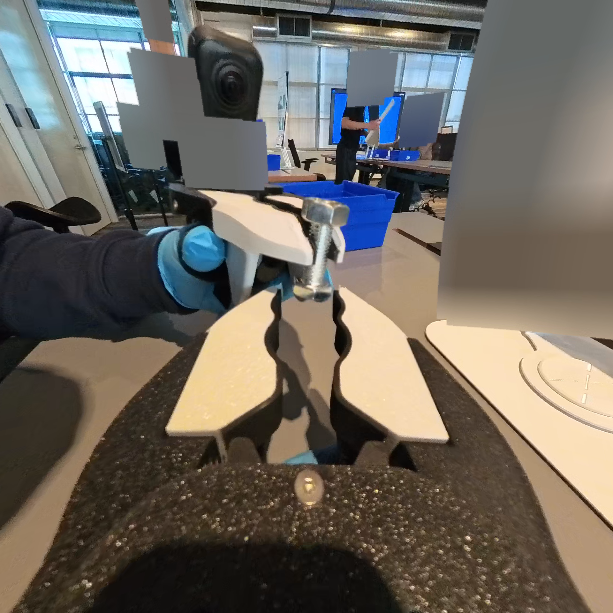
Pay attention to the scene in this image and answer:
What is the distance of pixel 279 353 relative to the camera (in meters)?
0.262

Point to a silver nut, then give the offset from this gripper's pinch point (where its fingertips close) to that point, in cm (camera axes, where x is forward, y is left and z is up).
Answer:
(313, 291), offset (-3.4, -0.2, -0.2)

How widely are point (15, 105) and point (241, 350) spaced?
3568 mm

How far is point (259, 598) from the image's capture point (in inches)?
1.48

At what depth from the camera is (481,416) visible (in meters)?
0.069

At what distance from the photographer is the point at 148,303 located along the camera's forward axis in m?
0.259

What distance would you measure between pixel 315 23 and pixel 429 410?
7.095 meters

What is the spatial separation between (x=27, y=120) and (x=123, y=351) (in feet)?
11.204

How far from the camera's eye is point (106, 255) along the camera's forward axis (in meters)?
0.247

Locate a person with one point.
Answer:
(351, 149)

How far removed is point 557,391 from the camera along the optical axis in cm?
20.9

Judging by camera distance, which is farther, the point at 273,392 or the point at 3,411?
the point at 3,411

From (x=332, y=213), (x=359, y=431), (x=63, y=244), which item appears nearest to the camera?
(x=359, y=431)

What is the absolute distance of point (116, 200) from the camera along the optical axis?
3681mm

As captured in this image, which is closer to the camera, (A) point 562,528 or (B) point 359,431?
(B) point 359,431

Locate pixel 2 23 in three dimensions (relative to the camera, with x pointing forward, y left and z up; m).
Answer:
(2.203, 2.602, 2.424)

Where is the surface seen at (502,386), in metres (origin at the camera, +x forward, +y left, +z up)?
(0.223, -0.169, -0.069)

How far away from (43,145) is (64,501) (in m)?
3.729

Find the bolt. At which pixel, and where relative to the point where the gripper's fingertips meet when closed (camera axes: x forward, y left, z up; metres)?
(320, 252), offset (-0.039, -0.005, 0.014)

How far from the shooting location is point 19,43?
235.6 centimetres

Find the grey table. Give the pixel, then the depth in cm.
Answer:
[381,272], 42.8 cm
